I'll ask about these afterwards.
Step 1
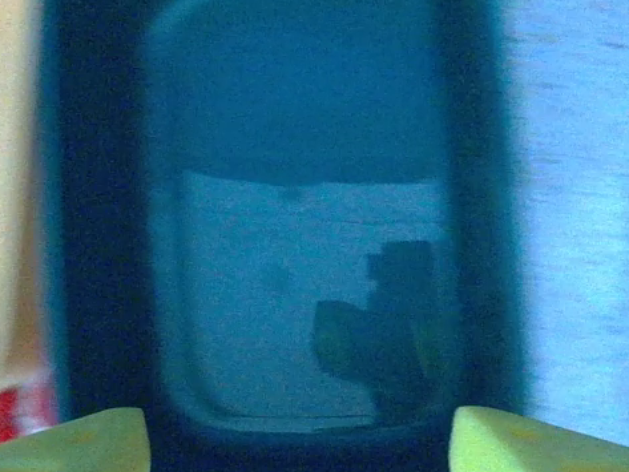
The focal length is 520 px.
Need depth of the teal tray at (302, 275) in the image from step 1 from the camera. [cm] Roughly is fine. 23
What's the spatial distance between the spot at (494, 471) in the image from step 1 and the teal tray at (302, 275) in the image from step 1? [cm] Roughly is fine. 16
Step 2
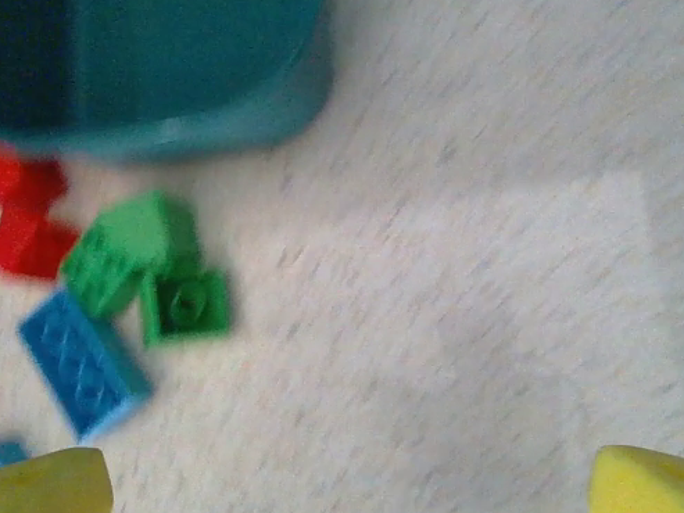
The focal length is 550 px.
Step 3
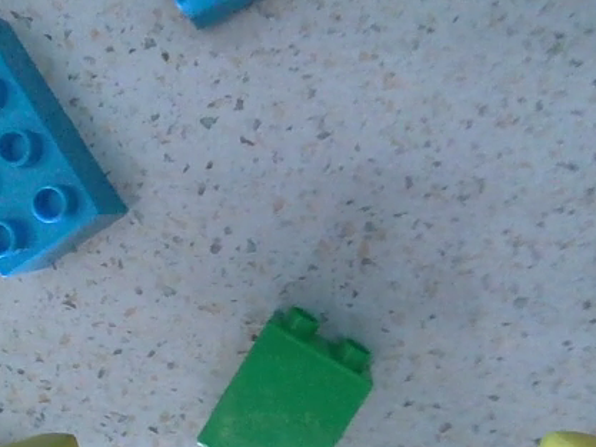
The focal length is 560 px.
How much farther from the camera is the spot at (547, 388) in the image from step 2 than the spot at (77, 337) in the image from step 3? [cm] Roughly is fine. 5
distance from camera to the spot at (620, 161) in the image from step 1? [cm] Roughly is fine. 22
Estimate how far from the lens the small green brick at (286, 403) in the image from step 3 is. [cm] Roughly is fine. 14
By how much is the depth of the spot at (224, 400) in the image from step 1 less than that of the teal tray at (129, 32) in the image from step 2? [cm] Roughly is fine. 5
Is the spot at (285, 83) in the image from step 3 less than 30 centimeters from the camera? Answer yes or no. yes
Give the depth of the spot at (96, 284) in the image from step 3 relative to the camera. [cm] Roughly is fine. 16
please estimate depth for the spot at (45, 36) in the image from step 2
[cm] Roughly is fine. 27
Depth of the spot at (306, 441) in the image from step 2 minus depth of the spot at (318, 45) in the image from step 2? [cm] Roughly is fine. 3
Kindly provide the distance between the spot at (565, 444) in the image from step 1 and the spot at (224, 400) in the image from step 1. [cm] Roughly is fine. 18
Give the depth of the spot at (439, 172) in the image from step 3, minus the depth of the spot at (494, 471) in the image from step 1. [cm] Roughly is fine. 8
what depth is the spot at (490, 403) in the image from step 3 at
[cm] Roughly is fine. 15
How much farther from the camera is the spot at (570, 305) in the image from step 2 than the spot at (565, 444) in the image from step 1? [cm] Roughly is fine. 14
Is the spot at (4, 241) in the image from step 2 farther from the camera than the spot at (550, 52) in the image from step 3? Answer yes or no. yes
